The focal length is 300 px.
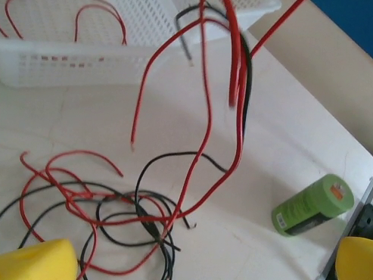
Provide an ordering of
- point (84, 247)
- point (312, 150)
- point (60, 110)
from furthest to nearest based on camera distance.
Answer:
1. point (312, 150)
2. point (60, 110)
3. point (84, 247)

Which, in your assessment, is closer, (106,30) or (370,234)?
(370,234)

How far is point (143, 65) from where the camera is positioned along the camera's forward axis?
40.7cm

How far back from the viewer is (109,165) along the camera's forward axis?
37.4 cm

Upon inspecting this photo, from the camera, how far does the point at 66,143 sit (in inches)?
14.47

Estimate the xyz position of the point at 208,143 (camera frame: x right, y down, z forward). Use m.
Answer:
(0.034, 0.005, 0.461)

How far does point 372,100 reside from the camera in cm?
65.5

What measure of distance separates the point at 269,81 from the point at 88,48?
42.3cm

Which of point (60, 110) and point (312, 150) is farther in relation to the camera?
point (312, 150)

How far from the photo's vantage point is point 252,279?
1.189 feet

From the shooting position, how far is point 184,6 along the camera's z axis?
0.52 meters

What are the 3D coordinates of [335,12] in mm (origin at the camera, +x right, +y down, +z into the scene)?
(330, -282, 641)

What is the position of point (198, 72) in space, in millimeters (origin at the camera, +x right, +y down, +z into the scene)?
(23, -125, 553)

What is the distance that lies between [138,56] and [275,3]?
41.8 centimetres

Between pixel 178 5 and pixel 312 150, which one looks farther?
pixel 312 150

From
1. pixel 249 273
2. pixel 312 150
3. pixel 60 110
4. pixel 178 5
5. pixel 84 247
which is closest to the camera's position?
pixel 84 247

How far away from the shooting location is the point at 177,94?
496 millimetres

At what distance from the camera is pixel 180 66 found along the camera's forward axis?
0.54 metres

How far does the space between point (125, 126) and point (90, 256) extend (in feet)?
0.58

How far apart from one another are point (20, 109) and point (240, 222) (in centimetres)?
31.6

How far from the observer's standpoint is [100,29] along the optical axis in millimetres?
501

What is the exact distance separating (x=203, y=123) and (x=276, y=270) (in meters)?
0.24

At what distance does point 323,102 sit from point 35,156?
65.6cm
